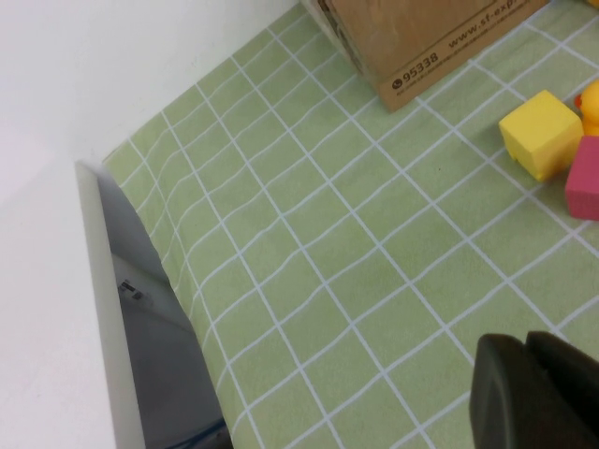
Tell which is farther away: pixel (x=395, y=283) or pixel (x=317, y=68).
Pixel (x=317, y=68) is deeper.
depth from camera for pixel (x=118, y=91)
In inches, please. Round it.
It's about 24 inches away.
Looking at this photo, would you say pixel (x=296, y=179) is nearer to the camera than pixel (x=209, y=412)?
Yes
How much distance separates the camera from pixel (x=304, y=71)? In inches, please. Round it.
The depth is 22 inches.
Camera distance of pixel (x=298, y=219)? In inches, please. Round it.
It's about 18 inches away.
